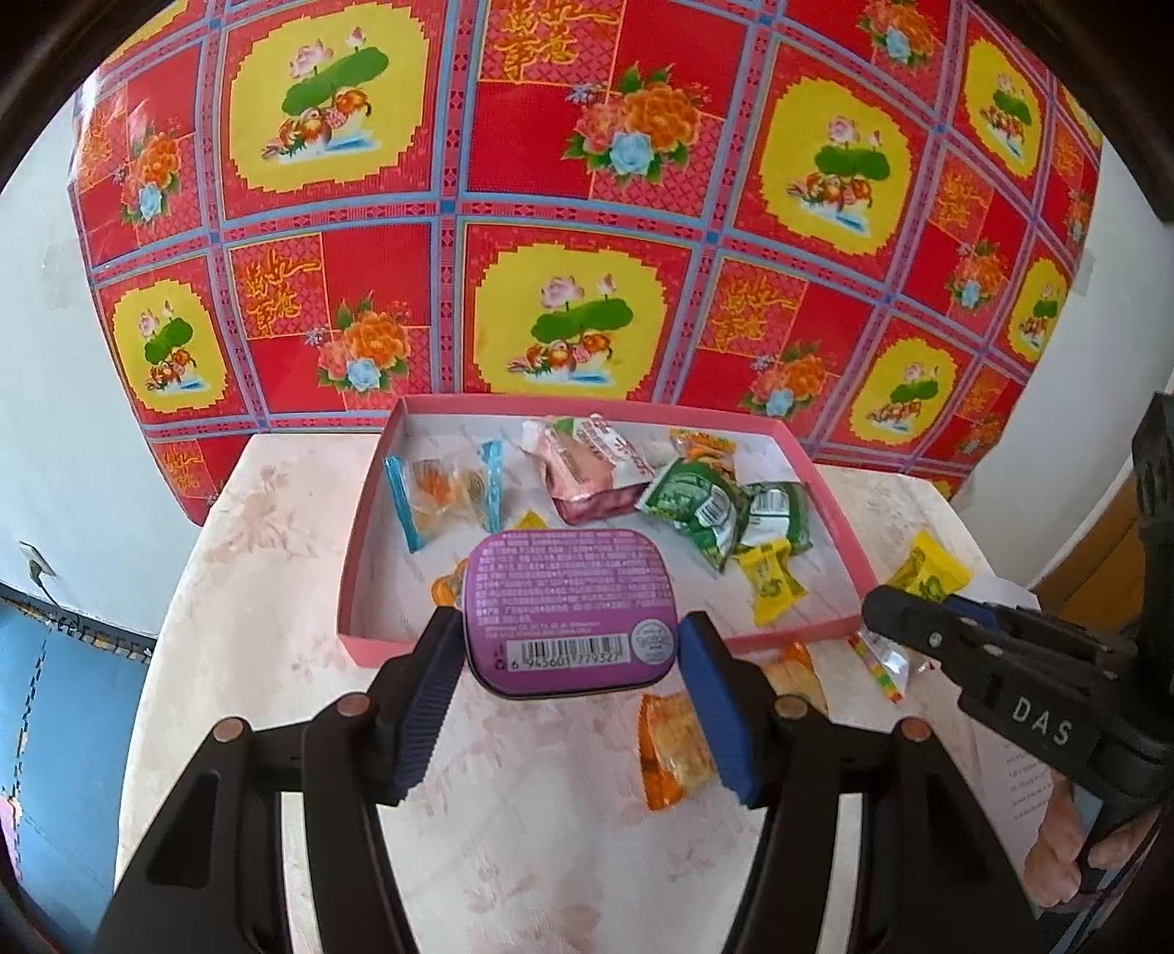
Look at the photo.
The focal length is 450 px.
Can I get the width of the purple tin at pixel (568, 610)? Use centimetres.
Close to 5.8 cm.
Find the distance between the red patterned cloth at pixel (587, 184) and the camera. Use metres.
Close to 0.192 m.
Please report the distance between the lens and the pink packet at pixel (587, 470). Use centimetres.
Somewhere near 24.5 cm.
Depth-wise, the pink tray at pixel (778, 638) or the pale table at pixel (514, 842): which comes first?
The pale table, I think.
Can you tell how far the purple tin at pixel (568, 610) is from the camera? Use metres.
The camera is 0.114 m from the purple tin at pixel (568, 610).
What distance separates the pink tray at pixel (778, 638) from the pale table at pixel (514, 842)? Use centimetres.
Around 14.8 cm.
